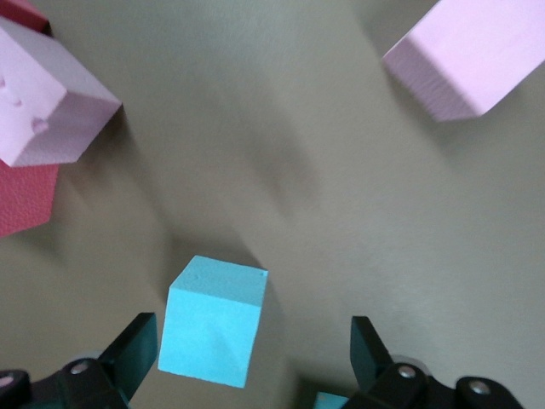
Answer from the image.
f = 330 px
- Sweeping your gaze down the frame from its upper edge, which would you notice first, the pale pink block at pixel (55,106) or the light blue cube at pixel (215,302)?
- the pale pink block
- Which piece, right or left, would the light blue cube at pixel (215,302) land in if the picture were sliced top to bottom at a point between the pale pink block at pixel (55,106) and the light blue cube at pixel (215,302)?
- right
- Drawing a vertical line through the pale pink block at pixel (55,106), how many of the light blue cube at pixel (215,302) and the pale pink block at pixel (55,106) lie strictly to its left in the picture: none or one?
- none
